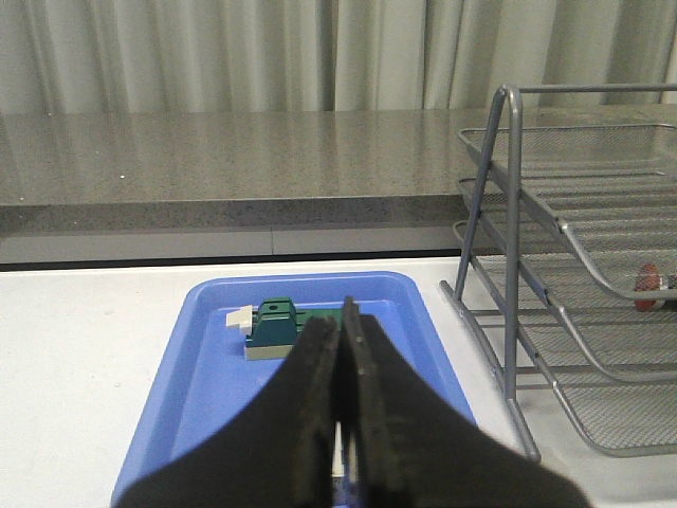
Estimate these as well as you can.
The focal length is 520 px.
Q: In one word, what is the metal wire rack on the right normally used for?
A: Storage
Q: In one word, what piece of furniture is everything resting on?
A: Table
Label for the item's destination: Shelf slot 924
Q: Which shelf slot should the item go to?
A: The item should go to shelf slot 924.
Q: Is the surface at (156, 92) nearer than 0.6m to the camera or not? Return JSON.
A: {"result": false}
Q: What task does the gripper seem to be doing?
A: It seems to be reaching for items to pick up or sort.
Q: If I'm looking through this camera, how far away is the blue tray seen at (213, 401) (m)? Return JSON.
A: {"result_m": 0.47}
